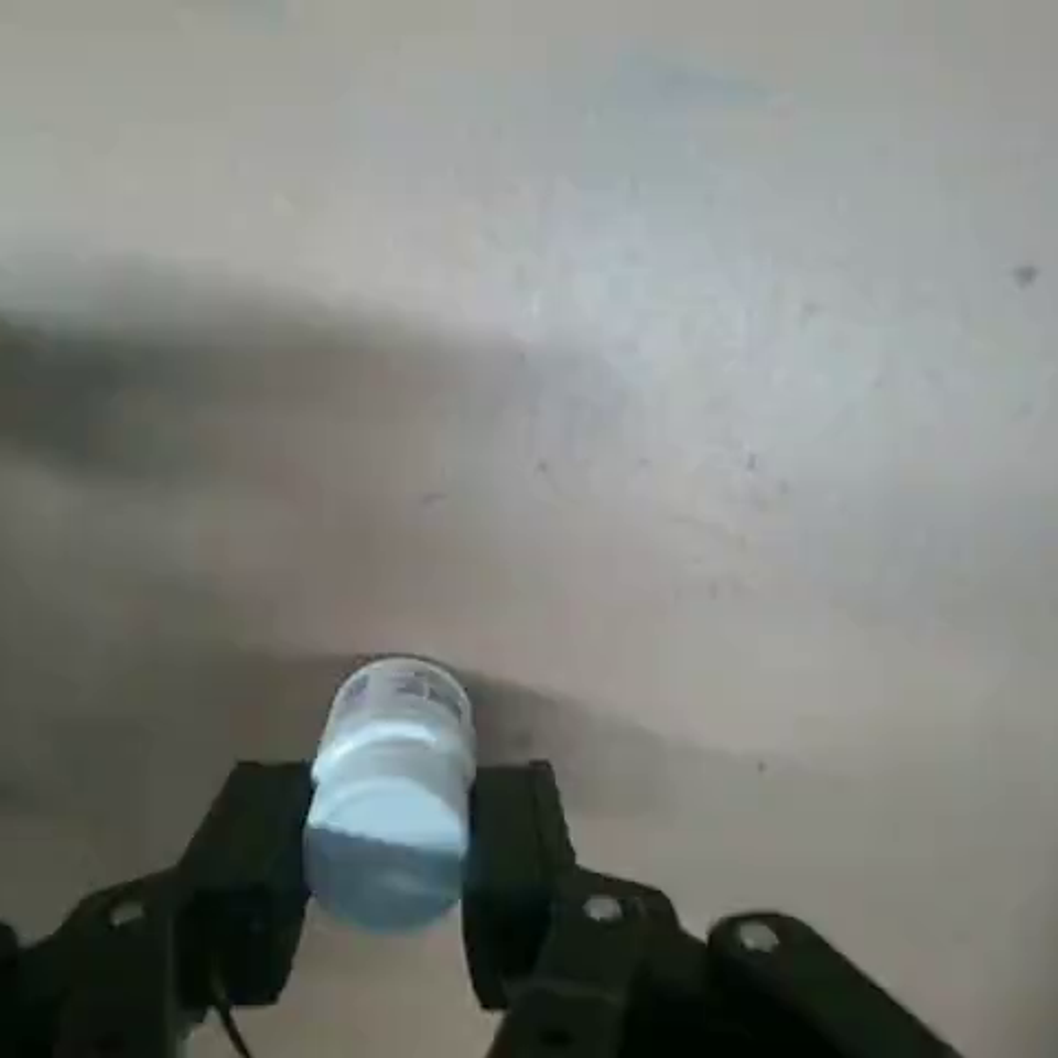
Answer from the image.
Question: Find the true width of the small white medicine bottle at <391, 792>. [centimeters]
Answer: 2.5 cm

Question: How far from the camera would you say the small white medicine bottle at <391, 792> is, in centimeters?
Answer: 13.0 cm

